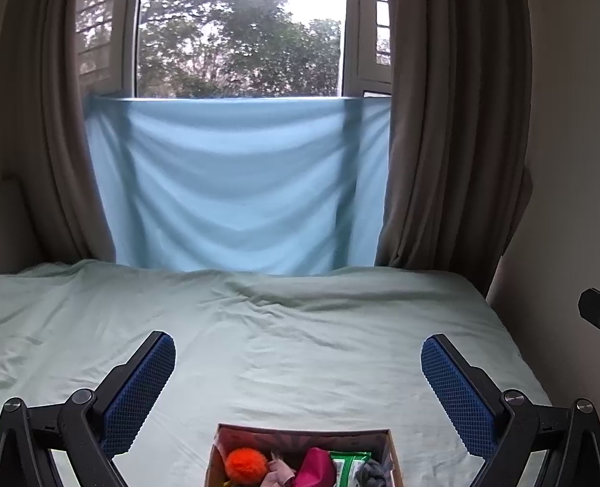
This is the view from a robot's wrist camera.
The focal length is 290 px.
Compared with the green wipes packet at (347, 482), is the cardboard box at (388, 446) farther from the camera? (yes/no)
Yes.
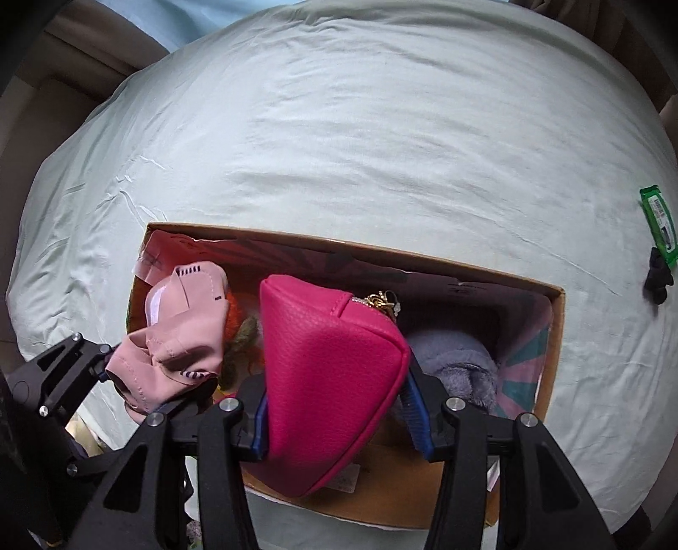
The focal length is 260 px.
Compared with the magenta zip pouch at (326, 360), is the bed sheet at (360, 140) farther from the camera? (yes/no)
Yes.
